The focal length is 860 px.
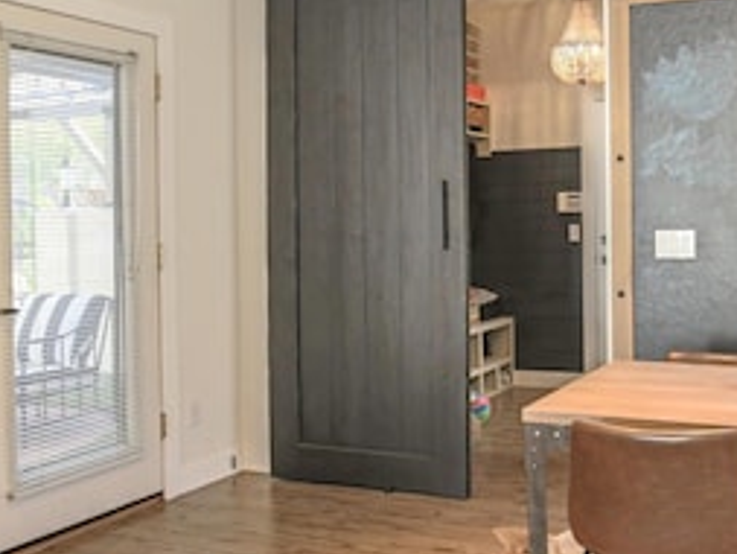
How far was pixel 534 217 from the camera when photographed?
6632 millimetres

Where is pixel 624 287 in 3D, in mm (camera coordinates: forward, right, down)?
(3746, 1167, 47)

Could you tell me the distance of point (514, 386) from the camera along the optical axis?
6.68 metres

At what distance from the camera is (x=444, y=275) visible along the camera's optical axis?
162 inches

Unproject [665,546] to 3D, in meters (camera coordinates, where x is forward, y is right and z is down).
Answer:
(1.97, 0.71, 0.64)

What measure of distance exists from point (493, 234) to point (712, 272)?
11.1ft

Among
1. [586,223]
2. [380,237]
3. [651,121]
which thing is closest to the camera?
[651,121]

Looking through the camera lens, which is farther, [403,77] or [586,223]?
[586,223]

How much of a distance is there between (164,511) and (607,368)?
2.39 m

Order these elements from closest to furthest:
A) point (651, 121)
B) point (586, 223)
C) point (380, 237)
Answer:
1. point (651, 121)
2. point (380, 237)
3. point (586, 223)

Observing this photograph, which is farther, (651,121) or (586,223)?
(586,223)

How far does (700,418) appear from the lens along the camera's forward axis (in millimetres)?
2051

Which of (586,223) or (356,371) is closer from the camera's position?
(356,371)

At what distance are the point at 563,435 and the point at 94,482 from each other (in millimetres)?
2614

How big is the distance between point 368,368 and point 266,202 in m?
1.06

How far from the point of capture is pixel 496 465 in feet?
15.3

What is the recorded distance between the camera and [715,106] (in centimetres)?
346

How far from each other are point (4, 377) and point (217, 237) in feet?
4.29

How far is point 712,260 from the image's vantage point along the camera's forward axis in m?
3.51

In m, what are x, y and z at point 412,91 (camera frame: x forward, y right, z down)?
(4.15, 0.23, -0.89)

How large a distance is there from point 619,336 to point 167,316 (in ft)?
7.19

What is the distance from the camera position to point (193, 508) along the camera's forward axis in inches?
170

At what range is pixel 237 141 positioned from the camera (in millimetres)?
4834
